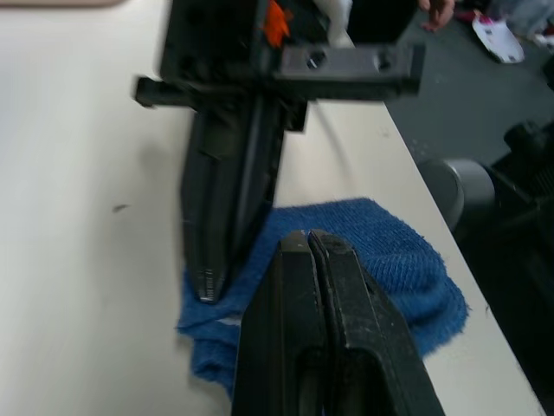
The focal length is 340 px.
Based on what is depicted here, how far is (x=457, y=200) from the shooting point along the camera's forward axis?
1.105 ft

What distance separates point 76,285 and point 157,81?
9.1 centimetres

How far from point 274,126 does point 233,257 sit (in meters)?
0.048

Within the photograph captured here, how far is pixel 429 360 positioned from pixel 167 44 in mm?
155

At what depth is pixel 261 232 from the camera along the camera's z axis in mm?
135

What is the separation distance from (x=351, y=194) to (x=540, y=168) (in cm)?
41.8

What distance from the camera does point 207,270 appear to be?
11.8 centimetres

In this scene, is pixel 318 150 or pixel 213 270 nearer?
pixel 213 270

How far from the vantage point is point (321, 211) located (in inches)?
5.77

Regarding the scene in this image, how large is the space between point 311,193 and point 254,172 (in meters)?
0.071

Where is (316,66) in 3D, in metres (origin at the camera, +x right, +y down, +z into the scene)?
(0.013, -0.043, 0.105)

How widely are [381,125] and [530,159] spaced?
0.379 metres

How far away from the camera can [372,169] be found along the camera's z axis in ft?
0.642

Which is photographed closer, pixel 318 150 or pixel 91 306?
pixel 91 306

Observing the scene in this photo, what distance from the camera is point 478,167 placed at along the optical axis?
0.359m

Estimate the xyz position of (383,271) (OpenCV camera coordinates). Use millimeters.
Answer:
(38, 23, 122)

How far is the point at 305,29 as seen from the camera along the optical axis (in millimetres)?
126

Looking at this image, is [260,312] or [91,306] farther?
[91,306]

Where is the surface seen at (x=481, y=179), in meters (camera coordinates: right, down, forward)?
(0.212, -0.029, 0.349)

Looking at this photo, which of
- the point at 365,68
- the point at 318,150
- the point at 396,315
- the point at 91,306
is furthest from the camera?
the point at 318,150

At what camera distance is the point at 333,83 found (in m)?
0.106

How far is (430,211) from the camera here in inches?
7.27

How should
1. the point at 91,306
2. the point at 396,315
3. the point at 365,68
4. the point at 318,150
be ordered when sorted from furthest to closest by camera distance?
1. the point at 318,150
2. the point at 91,306
3. the point at 365,68
4. the point at 396,315
